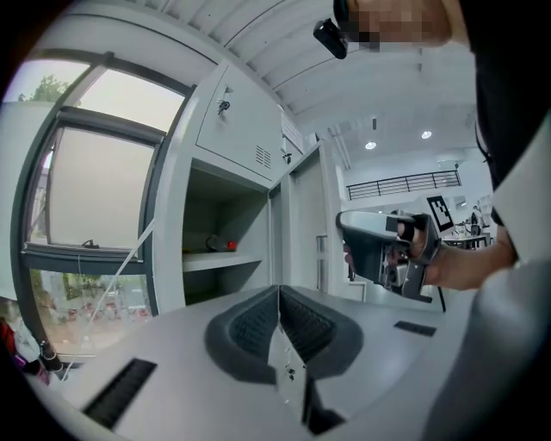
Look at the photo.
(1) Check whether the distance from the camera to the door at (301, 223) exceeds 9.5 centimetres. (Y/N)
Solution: Y
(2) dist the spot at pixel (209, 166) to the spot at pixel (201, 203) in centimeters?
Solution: About 38.9 centimetres
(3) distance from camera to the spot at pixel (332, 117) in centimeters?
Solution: About 130.1 centimetres
